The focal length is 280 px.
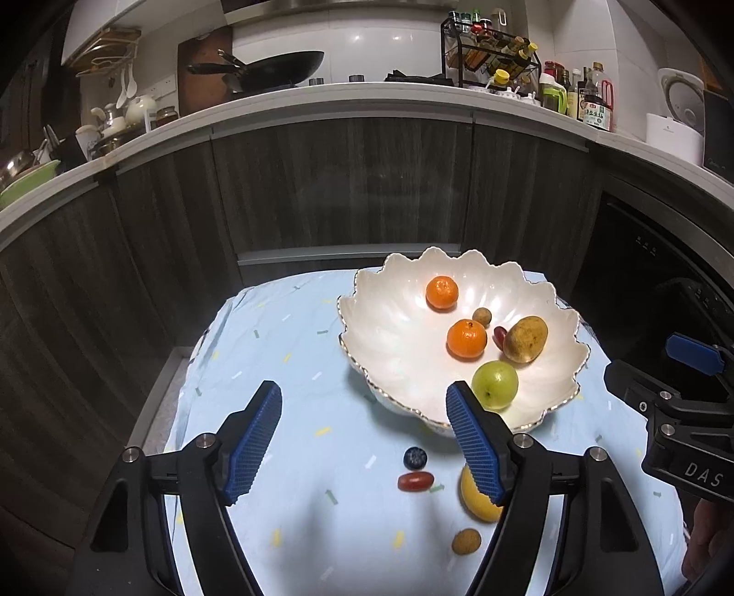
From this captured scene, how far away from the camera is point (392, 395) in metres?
0.259

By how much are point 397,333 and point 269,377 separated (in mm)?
164

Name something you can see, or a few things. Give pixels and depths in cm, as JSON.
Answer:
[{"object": "dark round blueberry", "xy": [414, 457], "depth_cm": 21.9}, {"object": "small oblong red fruit", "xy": [415, 480], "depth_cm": 20.1}, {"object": "yellow lemon-like fruit", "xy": [477, 502], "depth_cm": 16.1}, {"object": "green round fruit", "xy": [494, 384], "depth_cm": 23.4}, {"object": "pale blue patterned cloth", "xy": [294, 404], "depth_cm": 27.6}, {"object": "brownish-yellow oval fruit", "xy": [525, 339], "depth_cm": 27.5}]

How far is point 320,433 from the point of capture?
0.820 feet

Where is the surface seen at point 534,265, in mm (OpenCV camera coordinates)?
(498, -137, 703)

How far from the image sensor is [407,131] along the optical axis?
1.648 ft

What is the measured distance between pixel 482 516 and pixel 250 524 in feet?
0.610

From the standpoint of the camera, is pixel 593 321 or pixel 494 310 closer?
pixel 494 310

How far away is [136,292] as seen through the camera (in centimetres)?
68.0

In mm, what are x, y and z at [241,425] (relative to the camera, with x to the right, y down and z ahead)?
(-39, 36, 80)

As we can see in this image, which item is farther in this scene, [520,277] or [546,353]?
[520,277]

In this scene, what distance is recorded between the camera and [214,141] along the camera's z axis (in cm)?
48.9

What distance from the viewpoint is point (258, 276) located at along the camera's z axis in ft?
2.358

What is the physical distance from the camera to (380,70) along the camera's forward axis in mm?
787

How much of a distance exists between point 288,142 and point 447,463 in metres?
0.625

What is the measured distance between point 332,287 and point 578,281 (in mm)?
740

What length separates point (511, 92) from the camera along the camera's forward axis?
0.602 metres

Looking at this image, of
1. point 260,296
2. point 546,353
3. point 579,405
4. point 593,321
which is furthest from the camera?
point 593,321
